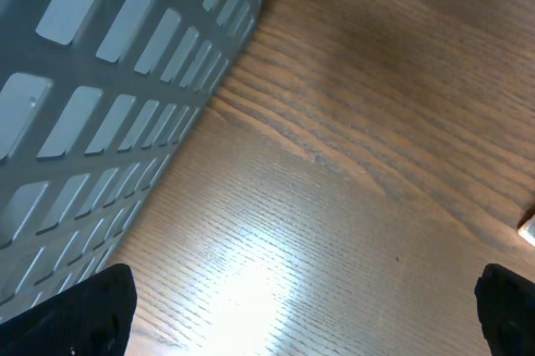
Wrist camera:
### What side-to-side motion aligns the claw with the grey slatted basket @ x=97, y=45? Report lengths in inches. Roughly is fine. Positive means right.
-3

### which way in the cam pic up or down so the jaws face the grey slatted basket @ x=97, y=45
up

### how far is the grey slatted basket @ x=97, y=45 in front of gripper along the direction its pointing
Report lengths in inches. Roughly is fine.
2

